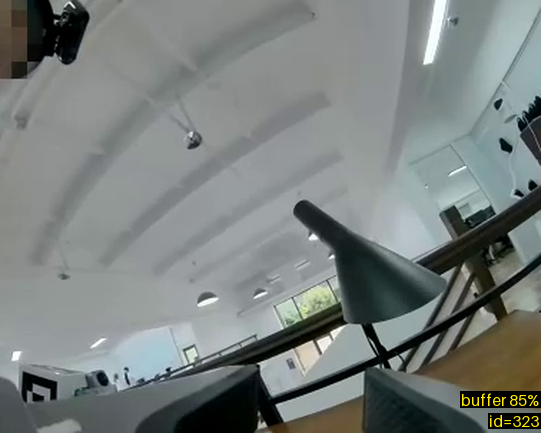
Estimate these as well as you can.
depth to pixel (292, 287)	21.8 ft
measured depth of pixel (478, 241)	1.7 ft
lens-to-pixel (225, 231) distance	17.4 ft
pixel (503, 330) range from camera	1.2 ft
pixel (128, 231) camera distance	13.5 ft
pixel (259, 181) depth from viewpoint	14.6 ft
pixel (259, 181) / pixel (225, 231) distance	5.3 ft
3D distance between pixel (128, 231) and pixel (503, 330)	16.9 ft
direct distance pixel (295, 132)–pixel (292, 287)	15.5 ft
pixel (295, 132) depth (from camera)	12.4 ft
